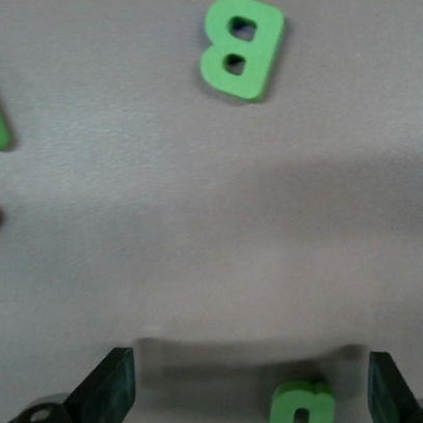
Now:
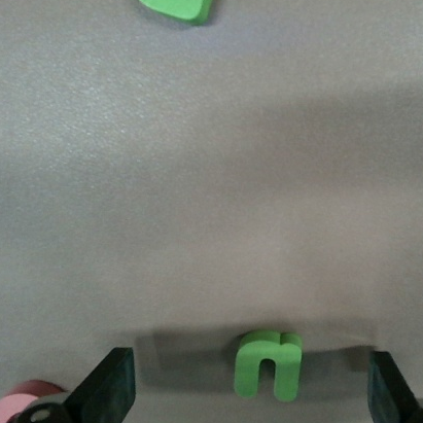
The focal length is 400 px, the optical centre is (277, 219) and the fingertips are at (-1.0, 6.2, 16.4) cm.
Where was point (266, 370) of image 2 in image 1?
[301, 421]
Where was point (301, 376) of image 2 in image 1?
out of view
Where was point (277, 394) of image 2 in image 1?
out of view
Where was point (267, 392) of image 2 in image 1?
out of view
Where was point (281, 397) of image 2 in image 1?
out of view
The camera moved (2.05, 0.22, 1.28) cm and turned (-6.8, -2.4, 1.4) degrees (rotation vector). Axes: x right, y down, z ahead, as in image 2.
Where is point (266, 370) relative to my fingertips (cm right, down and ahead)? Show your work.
In image 1: (301, 421)
Lens distortion: small
Corrected for the turn = (301, 421) rotated by (6.8, 2.4, -1.4) degrees = (320, 364)
Shift in x = 320 - 266 = 54 px
Pixels from centre = 320 - 277 = 43 px
Depth = (focal length × move right - pixels from centre × move ahead) / shift = (400 × 2.05 - 43 × 1.28) / 54 = (820 - 55.04) / 54 = 764.96 / 54 = 14.2 cm
Right of the camera = (x - centre x) × depth / focal length = (266 - 277) × 14.2 / 400 = -0.4 cm
Down from the camera = (y - centre y) × depth / focal length = (370 - 219) × 14.2 / 400 = 5.4 cm
From the fingertips = (right, down, depth) - fingertips = (-0.4, 5.4, 14.2) - (-1.0, 6.2, 16.4) = (0.6, -0.8, -2.2) cm
Between the fingers? yes
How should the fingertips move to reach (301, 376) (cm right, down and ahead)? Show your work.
In image 1: out of view, so can't triangulate
Estimated depth ≈ 15.2 cm
Right of the camera = (x - centre x) × depth / focal length = (301 - 277) × 15.2 / 400 = 0.9 cm
Down from the camera = (y - centre y) × depth / focal length = (376 - 219) × 15.2 / 400 = 6.0 cm
From the fingertips = (right, down, depth) - fingertips = (0.9, 6.0, 15.2) - (-1.0, 6.2, 16.4) = (1.9, -0.2, -1.2) cm
Between the fingers? yes
